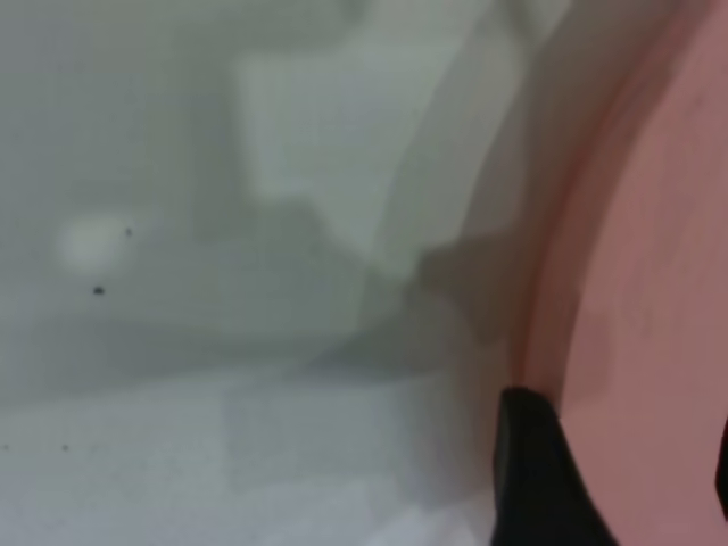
How far does the camera sit from point (456,526)? Give it in m.
0.158 meters.
Okay, how far behind point (223,98) does point (391,270) sit? Give it in m.
By about 0.022 meters.
Who's closer to the camera, point (74,23) or point (170,502)?
That's point (74,23).
the camera and point (488,365) less than 0.4 meters apart? (yes/no)
yes
What's the depth of point (480,75) in this frame? Give it in m.
Looks like 0.129 meters.
In the actual world, point (456,526) is how far from point (74,23)? Give it in m.
About 0.125 meters.
Taking depth into account, what's the distance between point (391,270) and point (170,502)? Give it in m.
That's roughly 0.059 meters.
